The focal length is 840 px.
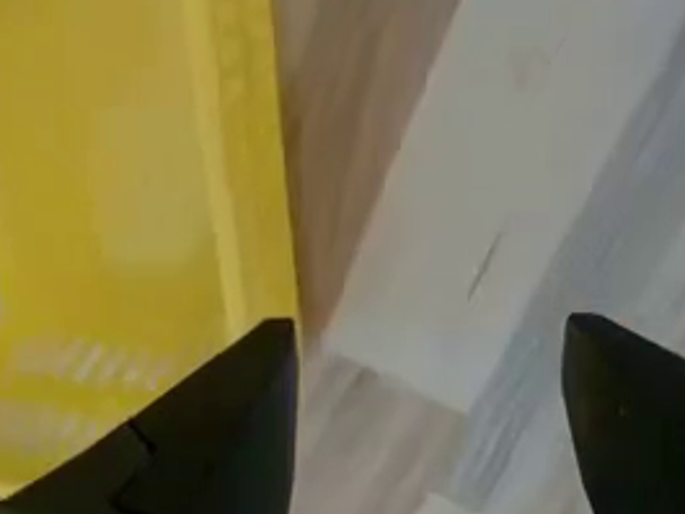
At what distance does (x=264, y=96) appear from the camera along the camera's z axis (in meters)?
0.189

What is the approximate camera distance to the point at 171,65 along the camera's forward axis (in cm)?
20.5

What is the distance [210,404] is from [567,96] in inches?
5.08

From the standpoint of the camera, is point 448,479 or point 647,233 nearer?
point 647,233

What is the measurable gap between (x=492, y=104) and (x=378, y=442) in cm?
10.3

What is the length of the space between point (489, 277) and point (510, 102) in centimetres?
4.5

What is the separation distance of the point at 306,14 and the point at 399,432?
11.6cm

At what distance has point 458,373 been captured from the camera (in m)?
0.221

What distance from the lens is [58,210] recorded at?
0.233 metres

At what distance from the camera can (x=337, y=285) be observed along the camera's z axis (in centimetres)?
22.0

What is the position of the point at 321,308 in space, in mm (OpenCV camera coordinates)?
(-6, 14, 225)

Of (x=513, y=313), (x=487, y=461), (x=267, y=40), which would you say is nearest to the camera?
(x=267, y=40)

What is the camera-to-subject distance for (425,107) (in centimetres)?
19.2

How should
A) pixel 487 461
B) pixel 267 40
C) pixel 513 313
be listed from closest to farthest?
1. pixel 267 40
2. pixel 513 313
3. pixel 487 461

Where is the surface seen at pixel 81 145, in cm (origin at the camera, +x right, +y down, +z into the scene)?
(-7.0, -3.0, 22.3)

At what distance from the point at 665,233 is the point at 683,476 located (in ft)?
0.403

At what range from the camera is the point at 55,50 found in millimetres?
212

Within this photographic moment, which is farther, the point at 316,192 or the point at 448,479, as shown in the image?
the point at 448,479

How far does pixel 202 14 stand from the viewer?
0.150 meters

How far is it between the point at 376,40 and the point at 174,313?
9.9 centimetres

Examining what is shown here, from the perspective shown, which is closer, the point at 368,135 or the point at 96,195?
the point at 368,135

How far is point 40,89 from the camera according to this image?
0.715ft

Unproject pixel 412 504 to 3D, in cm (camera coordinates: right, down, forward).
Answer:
(2.0, 7.1, 24.5)
